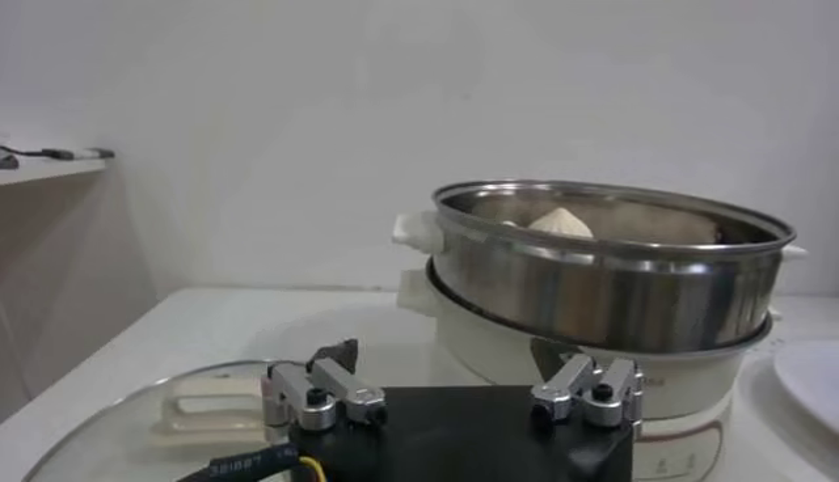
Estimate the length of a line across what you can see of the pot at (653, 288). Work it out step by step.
Physical size ≈ 27.2 cm
Edge pixels: (396, 240), (771, 288)
Apparent size = √((771 − 396)² + (288 − 240)²) = 378 px
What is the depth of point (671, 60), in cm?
65.2
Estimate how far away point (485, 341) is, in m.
0.329
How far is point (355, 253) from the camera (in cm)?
73.0
